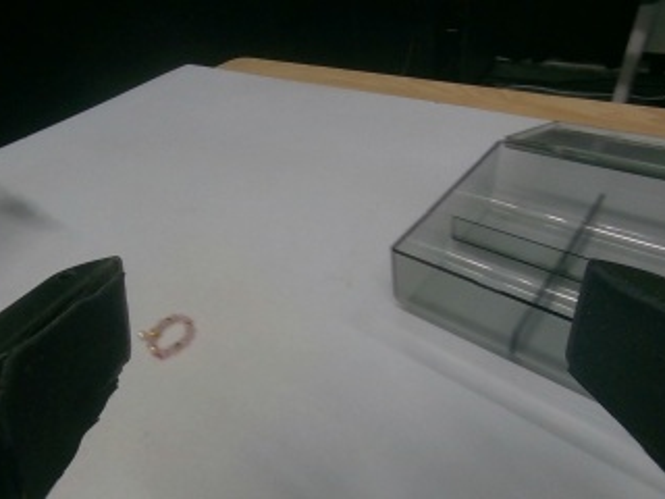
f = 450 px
Input: The surface at [196, 121] vs the surface at [449, 464]: is the first one nearer the camera?
Output: Nope.
Input: Guess how far the surface at [48, 452] is from the lens. (Unit: cm) Leave out the unit.
Output: 5.9
Input: Is the surface at [547, 364] less than 30 centimeters out from the lens?
Output: Yep.
